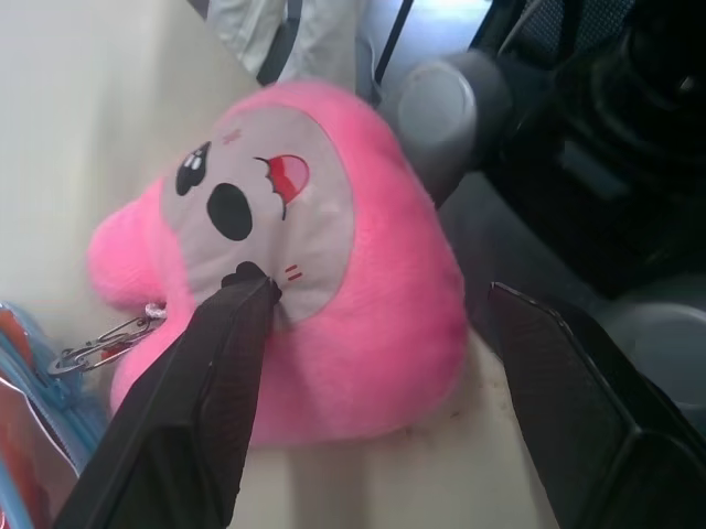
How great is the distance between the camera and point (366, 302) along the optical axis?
91 millimetres

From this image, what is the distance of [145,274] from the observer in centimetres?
13.1

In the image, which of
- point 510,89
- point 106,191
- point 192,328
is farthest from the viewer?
point 510,89

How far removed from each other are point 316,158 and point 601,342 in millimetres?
69

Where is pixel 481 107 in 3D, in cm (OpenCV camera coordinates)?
(8.3, -10.4, 28.1)

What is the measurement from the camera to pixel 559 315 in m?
0.076

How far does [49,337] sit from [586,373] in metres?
0.150

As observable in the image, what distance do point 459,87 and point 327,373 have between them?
242 mm

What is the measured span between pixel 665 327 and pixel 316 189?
27.7 centimetres

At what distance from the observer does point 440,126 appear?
28.9cm

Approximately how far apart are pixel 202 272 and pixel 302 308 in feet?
0.101

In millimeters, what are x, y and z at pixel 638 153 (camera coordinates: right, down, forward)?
(177, -70, 267)

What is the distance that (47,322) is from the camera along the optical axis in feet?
0.458

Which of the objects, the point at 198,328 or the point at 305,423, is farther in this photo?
the point at 305,423

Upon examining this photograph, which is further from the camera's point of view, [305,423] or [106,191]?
[106,191]

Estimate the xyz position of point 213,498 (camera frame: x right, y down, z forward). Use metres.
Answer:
(-0.021, 0.034, 0.064)

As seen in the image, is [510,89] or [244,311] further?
[510,89]

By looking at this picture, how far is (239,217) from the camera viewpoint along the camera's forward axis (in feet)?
0.350

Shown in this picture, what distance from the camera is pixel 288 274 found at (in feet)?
0.336

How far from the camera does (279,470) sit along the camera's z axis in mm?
108

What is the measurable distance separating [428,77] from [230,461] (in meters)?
0.281

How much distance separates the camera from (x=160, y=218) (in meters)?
0.126

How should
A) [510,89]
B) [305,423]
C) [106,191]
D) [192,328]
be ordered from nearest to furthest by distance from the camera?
[192,328] → [305,423] → [106,191] → [510,89]
